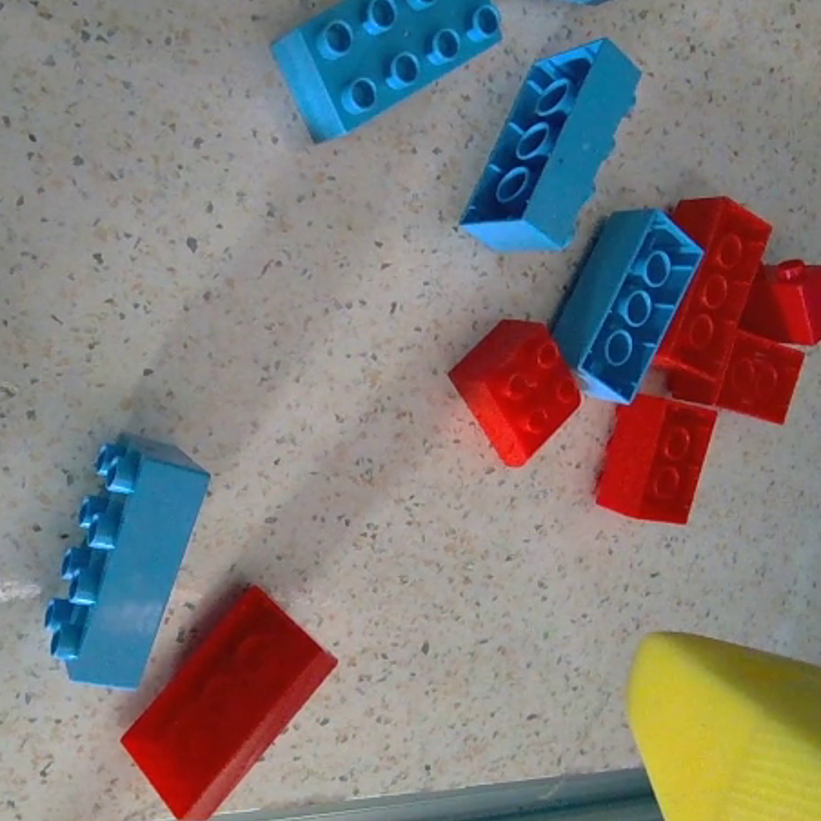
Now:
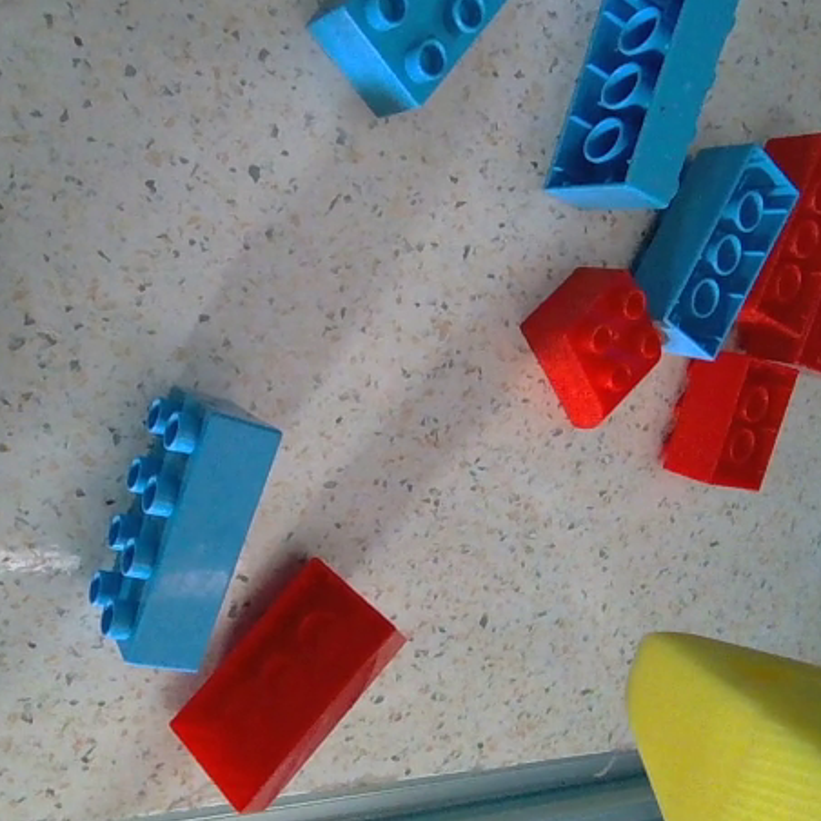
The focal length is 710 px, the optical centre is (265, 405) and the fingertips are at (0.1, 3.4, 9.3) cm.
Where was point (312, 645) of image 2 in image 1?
[251, 667]
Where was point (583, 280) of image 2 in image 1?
[506, 332]
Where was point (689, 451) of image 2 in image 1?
[616, 487]
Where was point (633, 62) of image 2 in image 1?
[544, 121]
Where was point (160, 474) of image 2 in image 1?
[105, 512]
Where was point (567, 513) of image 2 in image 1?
[503, 545]
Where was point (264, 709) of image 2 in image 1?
[204, 725]
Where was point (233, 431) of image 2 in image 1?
[165, 473]
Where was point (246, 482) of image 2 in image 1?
[178, 518]
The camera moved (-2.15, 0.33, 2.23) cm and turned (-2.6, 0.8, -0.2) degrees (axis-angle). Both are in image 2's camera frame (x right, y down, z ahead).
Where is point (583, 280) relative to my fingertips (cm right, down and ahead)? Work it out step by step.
Same point in image 1: (506, 332)
Lens distortion: small
Without the rotation = (506, 332) rotated by (2.6, -0.8, 0.2) degrees = (497, 301)
Disparity in x = 497 - 583 = -86 px
Pixels from centre = 497 - 265 = 232 px
Depth = (focal length × move right - pixels from centre × move ahead) / disparity = (710 × (-2.15) - 232 × 2.23) / (-86) = (-1526.5 - 517.36) / (-86) = -2043.86 / (-86) = 23.8 cm
Right of the camera = (x - centre x) × depth / focal length = (583 - 265) × 23.8 / 710 = 10.7 cm
Down from the camera = (y - centre y) × depth / focal length = (280 - 405) × 23.8 / 710 = -4.2 cm
Offset = (right, down, depth) - fingertips = (10.7, -4.2, 23.8) - (0.1, 3.4, 9.3) = (10.6, -7.6, 14.5) cm
If I closed now, would that point be between the fingertips? no
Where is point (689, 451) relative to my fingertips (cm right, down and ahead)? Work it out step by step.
Same point in image 1: (616, 487)
Lens distortion: small
Without the rotation = (616, 487) rotated by (2.6, -0.8, 0.2) degrees = (602, 455)
Disparity in x = 602 - 689 = -87 px
Pixels from centre = 602 - 265 = 337 px
Depth = (focal length × move right - pixels from centre × move ahead) / disparity = (710 × (-2.15) - 337 × 2.23) / (-87) = (-1526.5 - 751.51) / (-87) = -2278.01 / (-87) = 26.2 cm
Right of the camera ≈ 15.8 cm
Down from the camera ≈ 1.7 cm
Offset = (right, down, depth) - fingertips = (15.8, 1.7, 26.2) - (0.1, 3.4, 9.3) = (15.7, -1.7, 16.9) cm
If I closed now, would that point be between the fingertips? no
